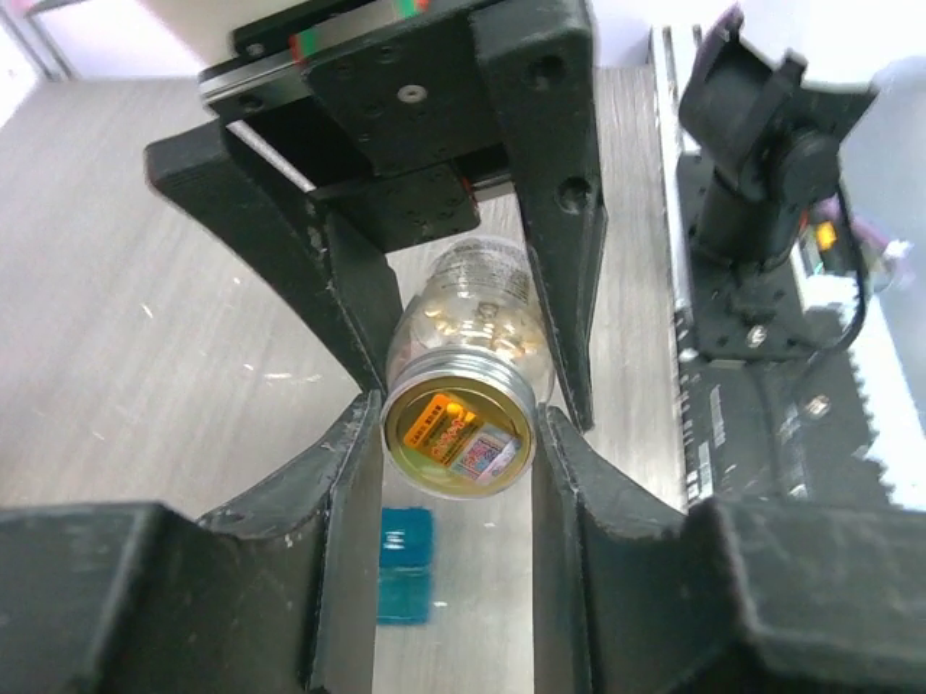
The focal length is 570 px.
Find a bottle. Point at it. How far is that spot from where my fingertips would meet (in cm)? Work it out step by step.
Where the fingertips would meet: at (454, 414), depth ≈ 14.9 cm
Bottle: at (470, 362), depth ≈ 13.9 cm
Ahead = object depth − fingertip depth = 13.9 − 14.9 = -1.0 cm
Right of the fingertips ≈ 0.4 cm
Down from the fingertips ≈ -1.4 cm
Distance = √(ahead² + right² + down²) = √((-1.0)² + 0.4² + (-1.4)²) = 1.8 cm
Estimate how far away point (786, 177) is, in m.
0.295
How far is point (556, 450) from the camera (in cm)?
10.6
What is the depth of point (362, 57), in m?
0.117
